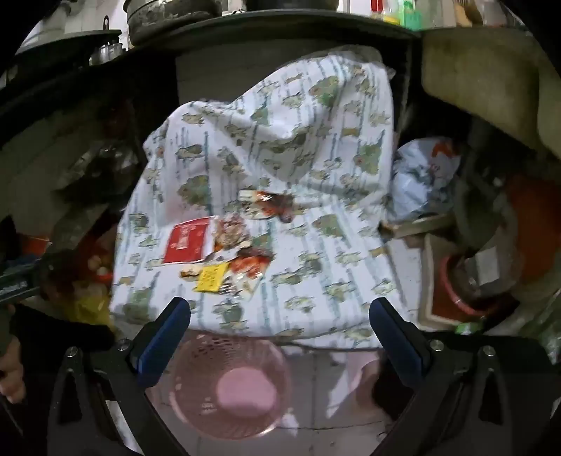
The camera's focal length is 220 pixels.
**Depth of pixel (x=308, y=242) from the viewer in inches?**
17

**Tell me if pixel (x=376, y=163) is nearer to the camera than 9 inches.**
no

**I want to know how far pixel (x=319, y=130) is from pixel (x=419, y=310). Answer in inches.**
20

